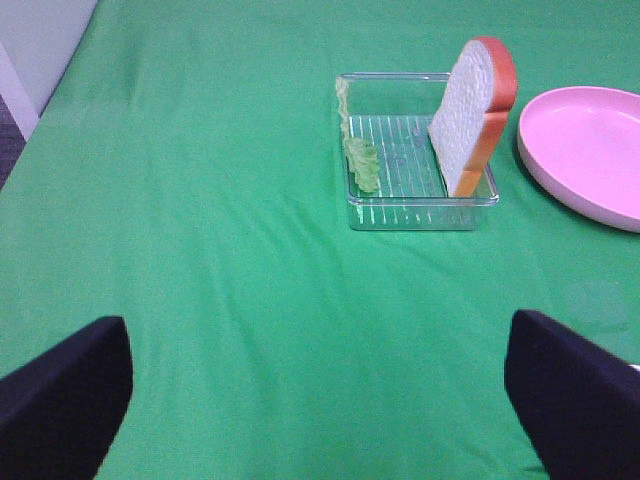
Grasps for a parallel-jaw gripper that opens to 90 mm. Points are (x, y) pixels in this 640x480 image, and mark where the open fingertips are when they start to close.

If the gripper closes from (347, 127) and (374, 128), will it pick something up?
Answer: No

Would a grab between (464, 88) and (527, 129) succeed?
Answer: No

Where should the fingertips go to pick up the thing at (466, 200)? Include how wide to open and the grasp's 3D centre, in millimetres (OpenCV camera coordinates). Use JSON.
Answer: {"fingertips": [[321, 162], [385, 166]], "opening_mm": 67, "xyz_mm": [37, -56, 513]}

